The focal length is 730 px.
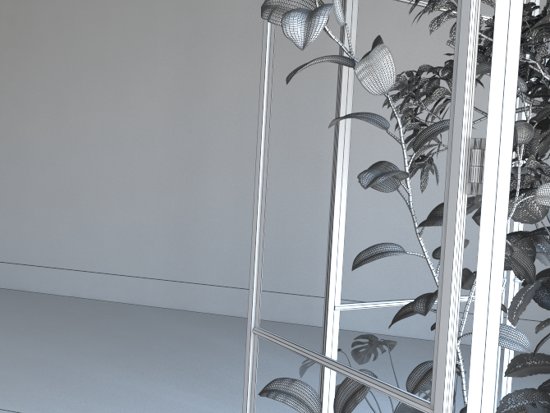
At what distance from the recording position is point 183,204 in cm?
811

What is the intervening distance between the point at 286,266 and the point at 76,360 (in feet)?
8.31

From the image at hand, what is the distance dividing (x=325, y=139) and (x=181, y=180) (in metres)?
1.70

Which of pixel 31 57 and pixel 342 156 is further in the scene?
pixel 31 57

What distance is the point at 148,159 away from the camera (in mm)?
8247

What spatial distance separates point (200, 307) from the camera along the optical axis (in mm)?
8078

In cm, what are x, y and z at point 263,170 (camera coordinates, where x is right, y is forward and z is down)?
(-3, 208, -10)

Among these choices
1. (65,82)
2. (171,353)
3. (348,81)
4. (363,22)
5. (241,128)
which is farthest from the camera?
(65,82)

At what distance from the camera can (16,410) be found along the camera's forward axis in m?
4.74

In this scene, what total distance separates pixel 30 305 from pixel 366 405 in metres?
4.42

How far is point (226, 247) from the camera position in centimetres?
795

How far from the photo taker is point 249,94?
25.6 ft

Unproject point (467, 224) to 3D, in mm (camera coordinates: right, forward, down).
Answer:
(1894, 7057, 178)

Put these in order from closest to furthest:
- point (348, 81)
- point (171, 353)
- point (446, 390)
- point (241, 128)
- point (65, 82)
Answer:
point (446, 390) → point (348, 81) → point (171, 353) → point (241, 128) → point (65, 82)

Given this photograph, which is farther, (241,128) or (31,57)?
(31,57)

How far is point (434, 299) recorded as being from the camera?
1.55 m

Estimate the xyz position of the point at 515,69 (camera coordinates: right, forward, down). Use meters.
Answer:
(0.45, 1.34, -0.26)

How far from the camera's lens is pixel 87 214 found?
8.54 metres

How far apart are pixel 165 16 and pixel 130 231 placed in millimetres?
2421

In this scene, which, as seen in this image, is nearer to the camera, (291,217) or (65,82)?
(291,217)

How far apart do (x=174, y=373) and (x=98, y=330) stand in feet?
5.28

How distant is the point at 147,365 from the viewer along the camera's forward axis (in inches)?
232

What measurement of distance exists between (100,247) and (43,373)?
304 centimetres
